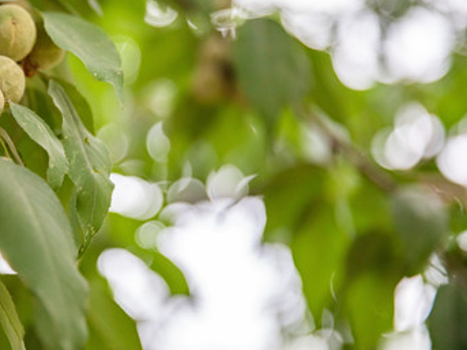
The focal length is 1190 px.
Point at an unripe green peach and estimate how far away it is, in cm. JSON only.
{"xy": [10, 32], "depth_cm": 66.6}
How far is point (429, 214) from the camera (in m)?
0.837
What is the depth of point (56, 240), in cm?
55.5
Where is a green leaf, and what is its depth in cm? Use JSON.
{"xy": [85, 168], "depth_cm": 62.6}
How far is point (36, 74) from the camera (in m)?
0.719
